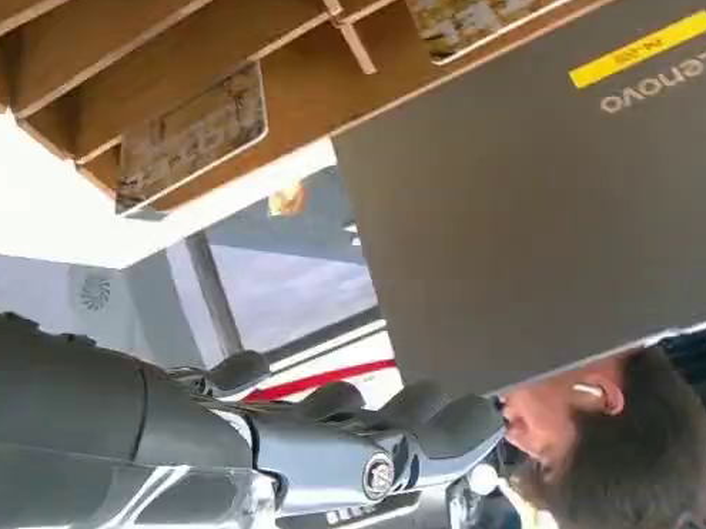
Which has the larger distance to the camera, point (x=186, y=167) or point (x=558, y=352)? -> Looks like point (x=558, y=352).
Which has the larger distance to the camera, point (x=83, y=63) or point (x=579, y=134)? -> Looks like point (x=579, y=134).
Which has the larger distance to the camera, point (x=469, y=114) or point (x=69, y=60)? -> Looks like point (x=469, y=114).
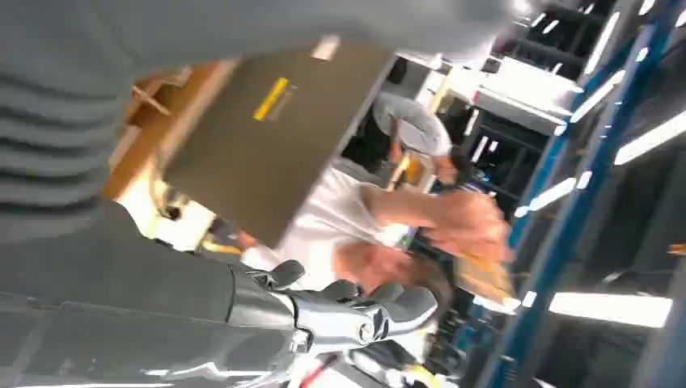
Which has the larger distance to the camera, point (x=288, y=164) or point (x=623, y=103)? -> Looks like point (x=623, y=103).
Which has the larger distance to the camera, point (x=175, y=154) or point (x=561, y=266)? -> Looks like point (x=561, y=266).
